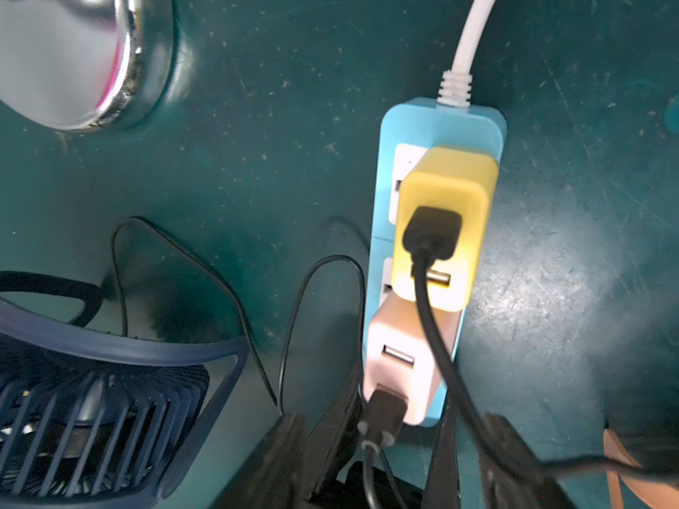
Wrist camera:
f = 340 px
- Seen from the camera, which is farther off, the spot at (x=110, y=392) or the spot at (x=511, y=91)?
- The spot at (x=110, y=392)
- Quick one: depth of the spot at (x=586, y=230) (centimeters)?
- 15.1 cm
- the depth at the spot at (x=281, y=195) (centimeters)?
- 20.6 cm
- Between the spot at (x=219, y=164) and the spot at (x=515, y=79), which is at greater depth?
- The spot at (x=219, y=164)
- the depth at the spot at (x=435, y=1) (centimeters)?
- 13.9 cm
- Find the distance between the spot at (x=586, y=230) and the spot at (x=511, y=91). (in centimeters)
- 7.1 cm
